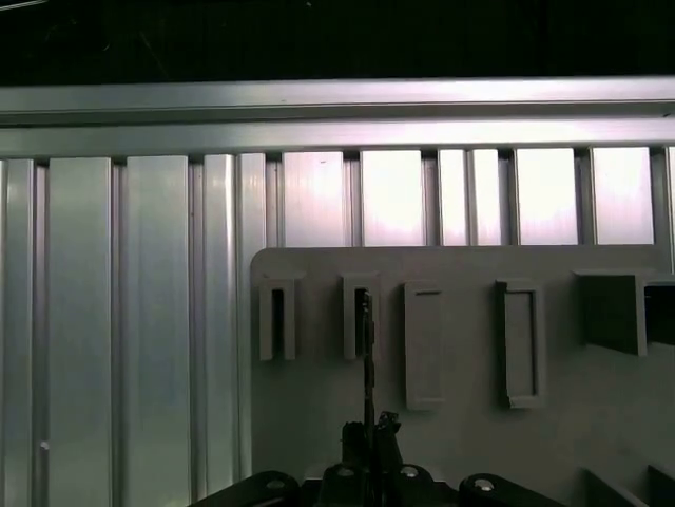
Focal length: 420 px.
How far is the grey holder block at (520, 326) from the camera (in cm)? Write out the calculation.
Actual size: about 5.9 cm
Endpoints: (519, 279), (524, 408)
Size in pixels = sqrt((524 - 519)^2 + (408 - 279)^2) = 129 px
Depth = focal length * actual size / size in pixels = 420 * 5.9 / 129 = 19.2 cm
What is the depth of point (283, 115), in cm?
21.6
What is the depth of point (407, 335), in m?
0.193
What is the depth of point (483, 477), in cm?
10.6
